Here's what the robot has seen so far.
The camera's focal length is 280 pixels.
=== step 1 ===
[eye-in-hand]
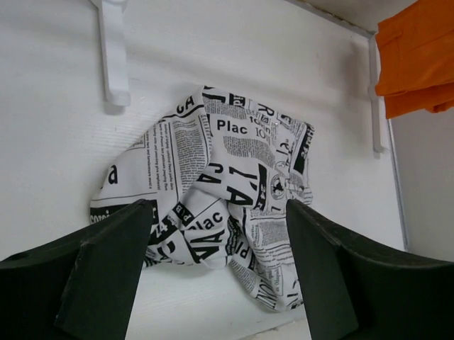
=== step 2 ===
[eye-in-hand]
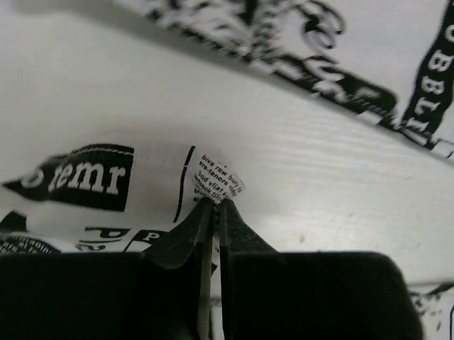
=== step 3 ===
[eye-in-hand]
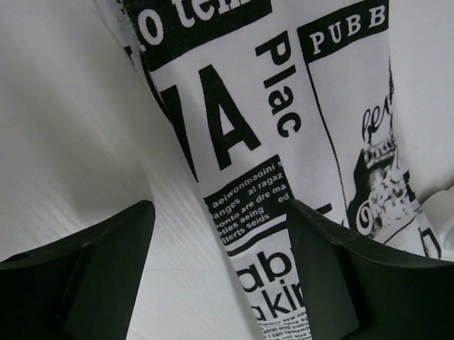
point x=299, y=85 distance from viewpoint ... 5.9 inches
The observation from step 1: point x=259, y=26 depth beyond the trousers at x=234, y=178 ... 6.9 inches
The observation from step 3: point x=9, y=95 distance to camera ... 4.3 inches
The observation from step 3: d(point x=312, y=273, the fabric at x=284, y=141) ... 3.1 inches
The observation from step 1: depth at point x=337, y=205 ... 24.7 inches
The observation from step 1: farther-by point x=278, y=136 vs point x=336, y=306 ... 18.4 inches
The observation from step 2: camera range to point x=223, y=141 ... 5.9 inches
